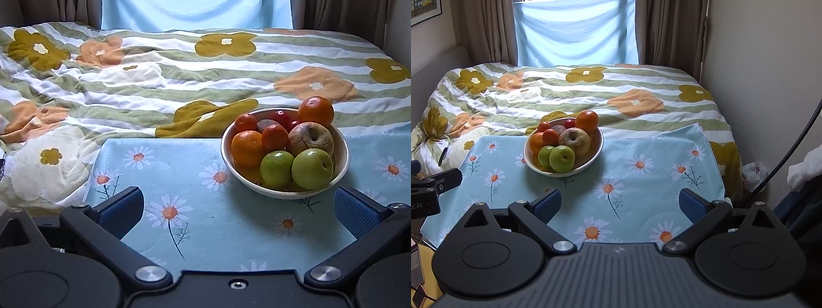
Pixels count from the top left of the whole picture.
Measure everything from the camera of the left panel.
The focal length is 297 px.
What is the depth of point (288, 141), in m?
0.426
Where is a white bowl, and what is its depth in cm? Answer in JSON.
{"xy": [343, 159], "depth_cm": 43.7}
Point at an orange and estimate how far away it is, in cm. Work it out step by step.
Position in the image: (247, 147)
Endpoints: (244, 131), (250, 169)
Apparent span = sqrt((250 - 244)^2 + (169 - 131)^2) = 38 px
True span: about 5.7 cm
Depth = focal length * true span / apparent span = 297 * 5.7 / 38 = 44.6 cm
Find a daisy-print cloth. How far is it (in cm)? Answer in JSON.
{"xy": [179, 227], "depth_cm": 37.2}
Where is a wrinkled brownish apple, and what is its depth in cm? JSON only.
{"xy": [312, 139], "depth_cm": 42.3}
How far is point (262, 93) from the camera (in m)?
0.980
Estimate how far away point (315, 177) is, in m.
0.364
